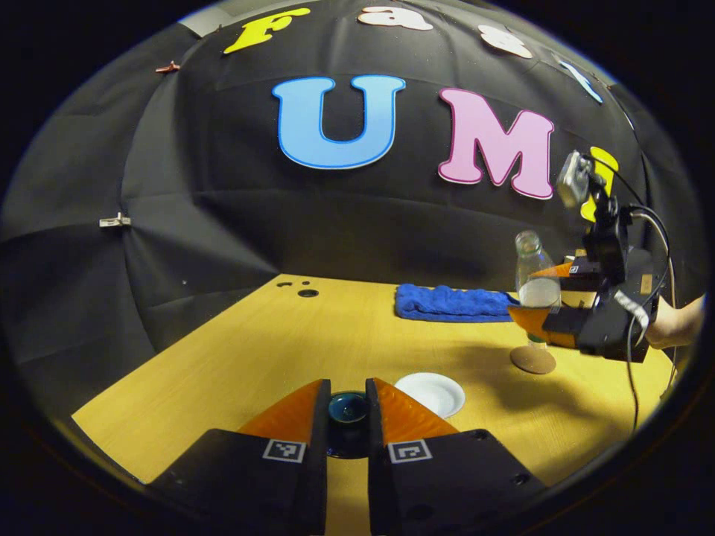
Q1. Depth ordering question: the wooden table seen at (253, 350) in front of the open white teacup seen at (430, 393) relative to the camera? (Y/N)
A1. N

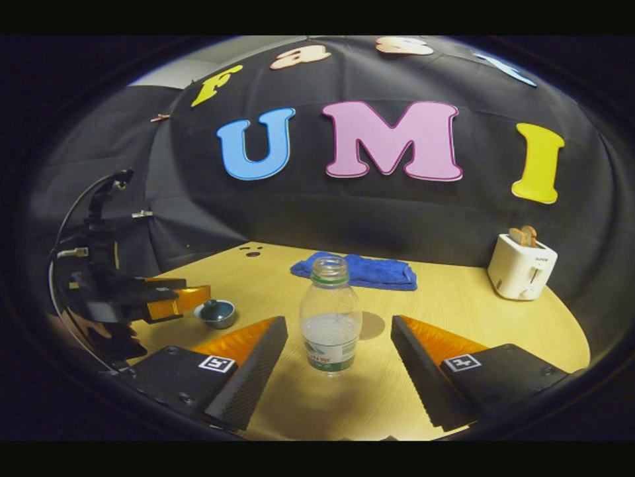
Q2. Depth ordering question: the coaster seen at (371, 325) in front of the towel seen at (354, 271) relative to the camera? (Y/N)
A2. Y

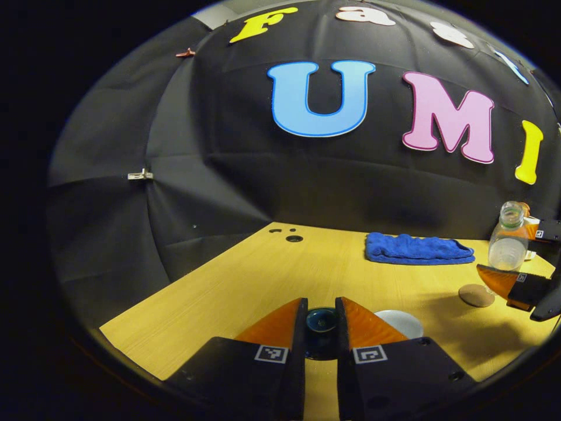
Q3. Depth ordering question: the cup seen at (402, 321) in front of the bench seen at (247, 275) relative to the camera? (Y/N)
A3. Y

